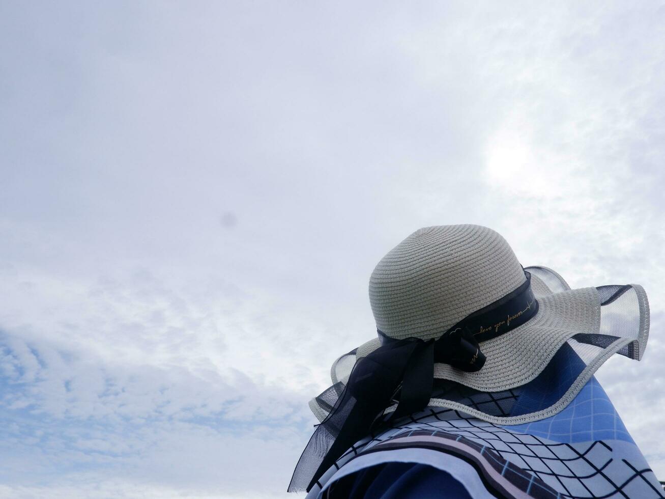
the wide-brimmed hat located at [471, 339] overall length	16 inches
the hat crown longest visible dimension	7 inches
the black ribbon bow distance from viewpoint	33 inches
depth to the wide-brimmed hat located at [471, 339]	35 inches
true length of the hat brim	16 inches
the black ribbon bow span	14 inches
